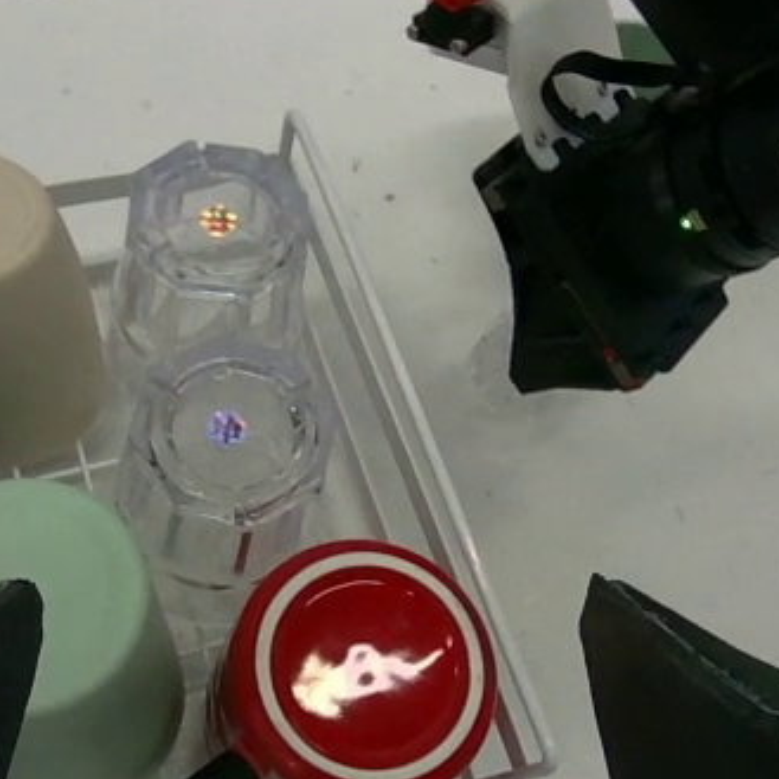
Will a move to the left bring the gripper farther from the mint green cup?
nope
Left or right: which way does the red mug travel to reach the mint green cup in this shot?
left
Does a forward move of 8.8 cm take the gripper's fingertips past the red mug?
yep
If the camera-carrying gripper advances 7 cm, do the fingertips travel past the point even with the mint green cup?
yep
